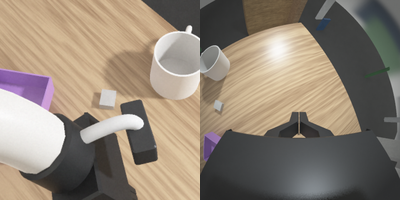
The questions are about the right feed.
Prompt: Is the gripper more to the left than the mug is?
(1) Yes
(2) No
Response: (2)

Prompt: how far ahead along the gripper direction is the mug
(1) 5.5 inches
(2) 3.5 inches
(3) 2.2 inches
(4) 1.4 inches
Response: (1)

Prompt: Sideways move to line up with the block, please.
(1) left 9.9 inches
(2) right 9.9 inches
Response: (1)

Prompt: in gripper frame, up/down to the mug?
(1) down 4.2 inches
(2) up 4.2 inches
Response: (2)

